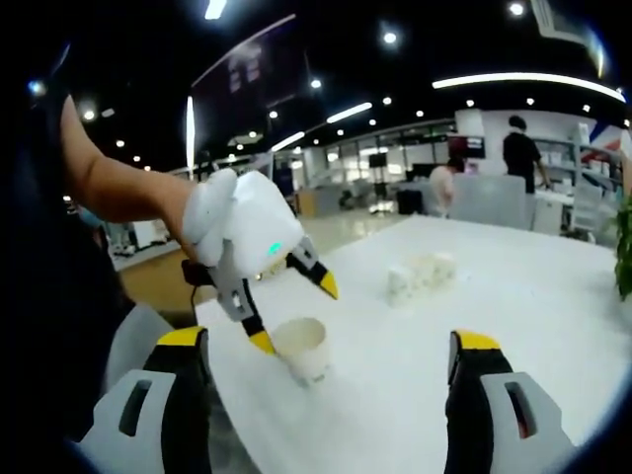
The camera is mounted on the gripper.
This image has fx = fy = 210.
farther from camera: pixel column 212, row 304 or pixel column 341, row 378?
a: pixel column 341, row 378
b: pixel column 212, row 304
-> b: pixel column 212, row 304
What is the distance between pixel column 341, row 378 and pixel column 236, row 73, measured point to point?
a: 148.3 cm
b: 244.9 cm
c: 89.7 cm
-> c: 89.7 cm
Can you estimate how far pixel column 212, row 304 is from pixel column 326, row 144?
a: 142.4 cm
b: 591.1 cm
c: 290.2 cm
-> b: 591.1 cm
